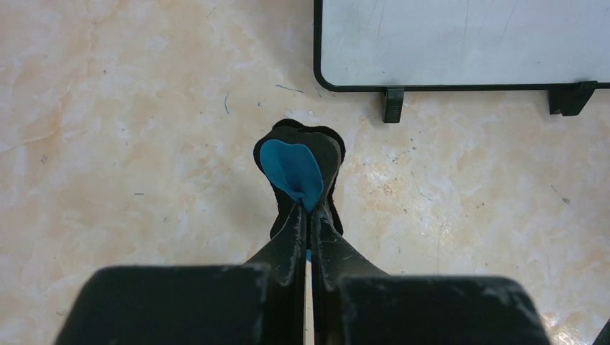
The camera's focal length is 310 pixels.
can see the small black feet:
1
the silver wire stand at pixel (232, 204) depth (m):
silver wire stand not found
